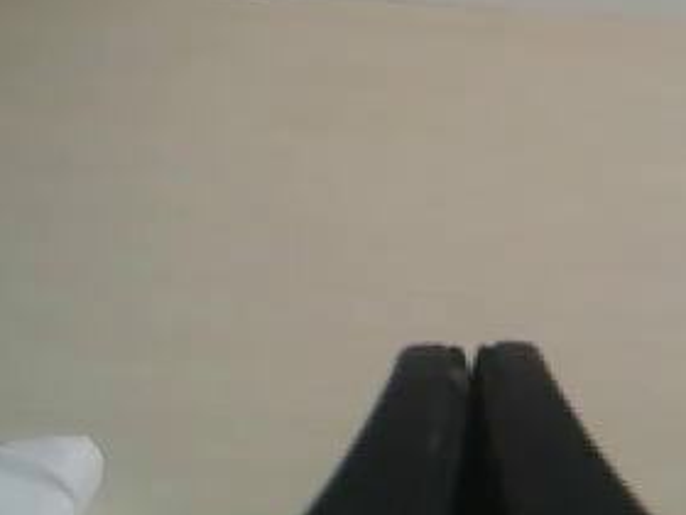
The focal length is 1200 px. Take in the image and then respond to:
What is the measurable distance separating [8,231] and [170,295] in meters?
0.075

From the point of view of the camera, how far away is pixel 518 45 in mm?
639

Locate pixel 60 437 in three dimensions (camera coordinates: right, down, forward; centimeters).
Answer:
(-8.6, 5.4, 39.5)

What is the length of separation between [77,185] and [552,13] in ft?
0.984

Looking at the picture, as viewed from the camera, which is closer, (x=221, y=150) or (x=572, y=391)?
(x=572, y=391)

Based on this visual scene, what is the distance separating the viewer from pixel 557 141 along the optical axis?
55.8 centimetres

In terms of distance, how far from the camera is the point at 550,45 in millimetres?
641

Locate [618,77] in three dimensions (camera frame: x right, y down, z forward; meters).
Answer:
(0.143, -0.092, 0.612)

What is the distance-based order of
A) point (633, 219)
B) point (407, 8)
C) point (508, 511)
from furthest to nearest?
point (407, 8), point (633, 219), point (508, 511)

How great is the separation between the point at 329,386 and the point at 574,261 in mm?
122

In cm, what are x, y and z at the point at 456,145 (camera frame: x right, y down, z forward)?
(5.2, -5.1, 54.9)

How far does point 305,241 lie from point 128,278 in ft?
0.225

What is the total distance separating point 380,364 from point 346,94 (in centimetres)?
19.6

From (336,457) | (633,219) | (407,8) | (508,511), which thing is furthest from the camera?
(407,8)

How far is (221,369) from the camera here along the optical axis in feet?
1.387

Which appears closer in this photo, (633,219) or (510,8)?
(633,219)

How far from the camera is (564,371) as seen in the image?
0.426 m

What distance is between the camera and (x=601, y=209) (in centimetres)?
51.1

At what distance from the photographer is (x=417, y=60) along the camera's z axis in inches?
24.40

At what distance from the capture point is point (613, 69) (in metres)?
0.619

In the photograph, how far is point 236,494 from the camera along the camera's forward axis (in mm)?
378

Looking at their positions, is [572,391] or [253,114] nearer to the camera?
[572,391]

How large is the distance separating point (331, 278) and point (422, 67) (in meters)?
0.186
